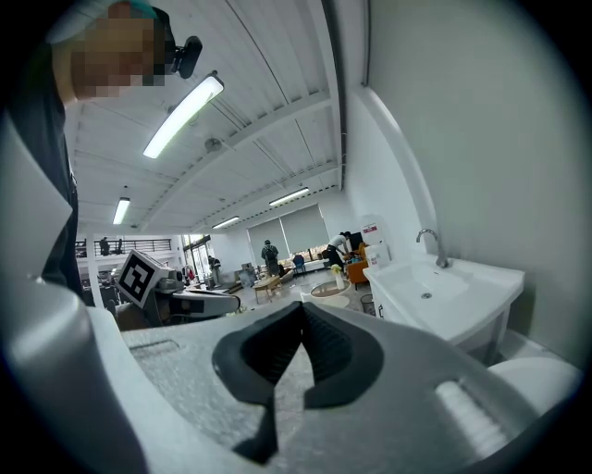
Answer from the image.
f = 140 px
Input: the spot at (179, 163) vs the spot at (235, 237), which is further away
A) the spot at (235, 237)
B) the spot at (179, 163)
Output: A
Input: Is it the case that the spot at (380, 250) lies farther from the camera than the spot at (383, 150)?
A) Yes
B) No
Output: A
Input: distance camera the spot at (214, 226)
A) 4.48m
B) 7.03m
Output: A
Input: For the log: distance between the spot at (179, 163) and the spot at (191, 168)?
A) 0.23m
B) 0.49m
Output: A
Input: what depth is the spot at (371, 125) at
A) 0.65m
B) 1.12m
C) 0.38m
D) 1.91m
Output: B
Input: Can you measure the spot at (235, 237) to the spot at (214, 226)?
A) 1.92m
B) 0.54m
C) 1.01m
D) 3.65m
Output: C
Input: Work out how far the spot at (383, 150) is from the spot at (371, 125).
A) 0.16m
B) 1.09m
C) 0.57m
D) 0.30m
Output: D
